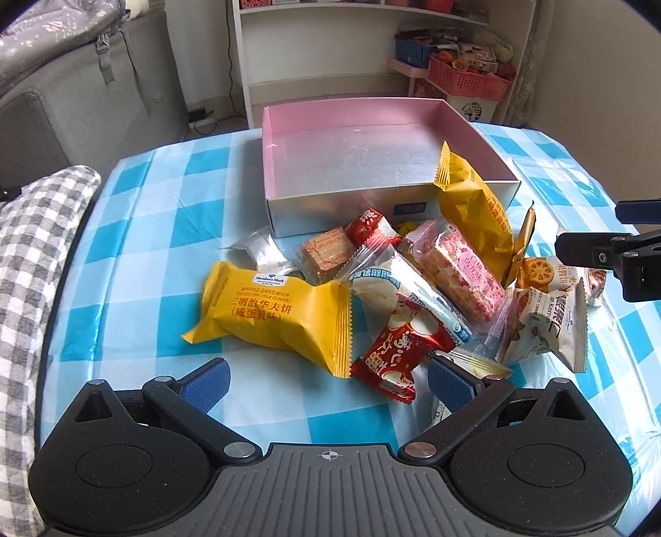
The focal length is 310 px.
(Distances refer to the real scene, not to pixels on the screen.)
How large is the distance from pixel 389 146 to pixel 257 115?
0.933m

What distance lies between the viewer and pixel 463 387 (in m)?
0.104

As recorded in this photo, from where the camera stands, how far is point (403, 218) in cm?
28.2

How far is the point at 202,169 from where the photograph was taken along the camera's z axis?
0.335 m

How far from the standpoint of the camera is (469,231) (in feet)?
0.745

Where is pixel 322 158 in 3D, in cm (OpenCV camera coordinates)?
(-1.1, -15.1, 34.4)

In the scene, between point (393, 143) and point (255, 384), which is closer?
point (255, 384)

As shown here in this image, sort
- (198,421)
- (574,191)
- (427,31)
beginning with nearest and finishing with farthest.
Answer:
(198,421), (574,191), (427,31)

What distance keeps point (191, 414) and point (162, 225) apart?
0.274m

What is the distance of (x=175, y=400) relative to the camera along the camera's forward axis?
7.9 cm

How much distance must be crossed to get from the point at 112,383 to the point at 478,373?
0.910ft

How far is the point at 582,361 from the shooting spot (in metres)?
0.155

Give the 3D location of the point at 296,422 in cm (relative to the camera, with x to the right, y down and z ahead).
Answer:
(-2.3, 9.1, 19.1)

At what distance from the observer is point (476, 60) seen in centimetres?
75.8

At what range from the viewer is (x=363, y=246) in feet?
0.732

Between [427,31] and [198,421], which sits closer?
[198,421]

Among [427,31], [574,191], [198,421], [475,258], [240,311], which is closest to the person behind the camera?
[198,421]

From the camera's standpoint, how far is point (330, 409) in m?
0.197

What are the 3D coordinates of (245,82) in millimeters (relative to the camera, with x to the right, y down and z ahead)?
(-243, -577, 713)

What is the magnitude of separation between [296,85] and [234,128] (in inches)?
13.63

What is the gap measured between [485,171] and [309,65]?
110.5 centimetres

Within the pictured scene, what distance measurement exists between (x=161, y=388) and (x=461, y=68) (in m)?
1.169

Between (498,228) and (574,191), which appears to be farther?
(574,191)
